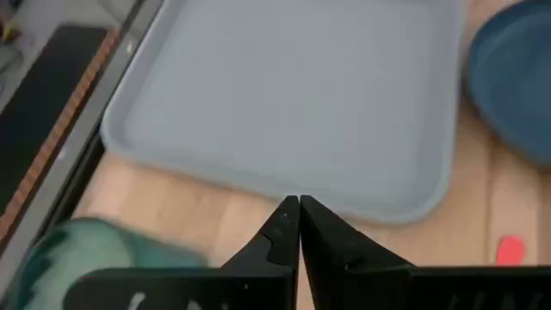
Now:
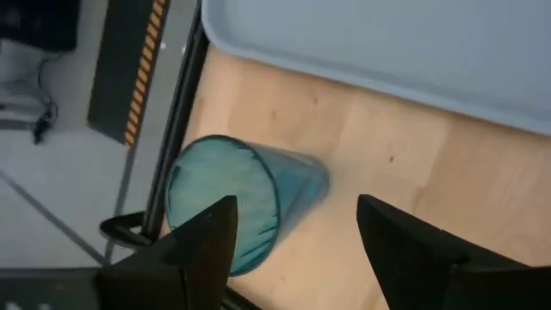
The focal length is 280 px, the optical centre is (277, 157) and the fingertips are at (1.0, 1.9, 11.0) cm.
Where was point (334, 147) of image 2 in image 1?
[215, 238]
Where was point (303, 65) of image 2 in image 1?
[188, 169]
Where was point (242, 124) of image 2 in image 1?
[129, 219]
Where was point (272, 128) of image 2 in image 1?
[158, 224]
